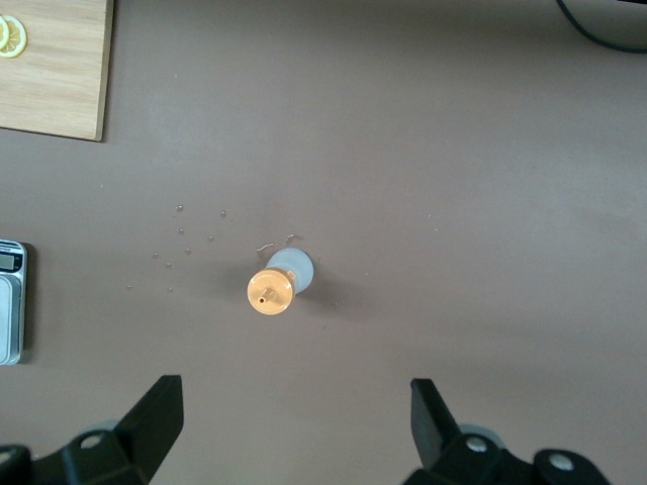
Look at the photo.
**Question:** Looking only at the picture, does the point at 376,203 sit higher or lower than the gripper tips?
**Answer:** Higher

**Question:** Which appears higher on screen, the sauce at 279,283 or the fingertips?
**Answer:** The sauce at 279,283

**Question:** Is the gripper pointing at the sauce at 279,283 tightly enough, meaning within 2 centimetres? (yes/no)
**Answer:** No

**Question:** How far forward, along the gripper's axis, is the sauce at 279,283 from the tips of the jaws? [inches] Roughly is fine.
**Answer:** About 11 inches

